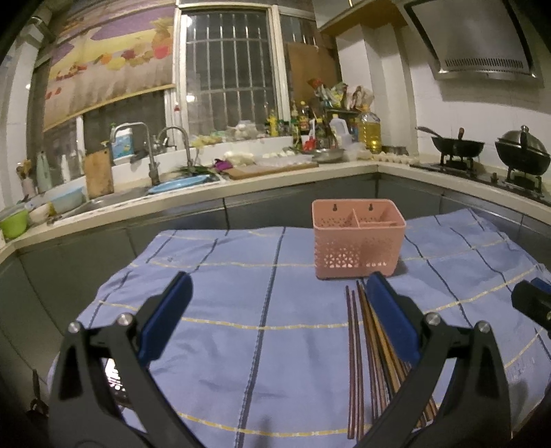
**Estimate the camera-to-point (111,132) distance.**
90.1 centimetres

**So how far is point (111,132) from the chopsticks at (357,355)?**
147.1 centimetres

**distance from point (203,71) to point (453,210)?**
166.4 centimetres

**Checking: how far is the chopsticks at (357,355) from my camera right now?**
21.6 centimetres

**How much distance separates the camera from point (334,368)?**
20.4 centimetres

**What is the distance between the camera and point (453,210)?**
61.9 centimetres

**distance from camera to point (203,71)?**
116.3 centimetres

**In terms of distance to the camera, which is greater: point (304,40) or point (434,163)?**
point (304,40)

